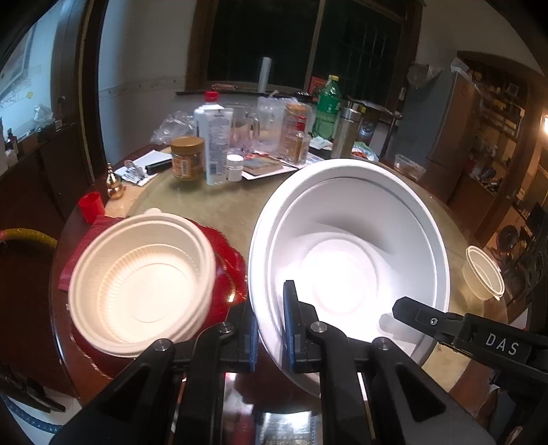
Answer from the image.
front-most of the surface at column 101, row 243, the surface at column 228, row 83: the surface at column 101, row 243
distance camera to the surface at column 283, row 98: 473 mm
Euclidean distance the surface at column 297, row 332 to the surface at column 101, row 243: 198 mm
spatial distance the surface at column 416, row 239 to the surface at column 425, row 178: 1647 mm
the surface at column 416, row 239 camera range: 137 mm
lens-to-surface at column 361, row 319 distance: 139 mm
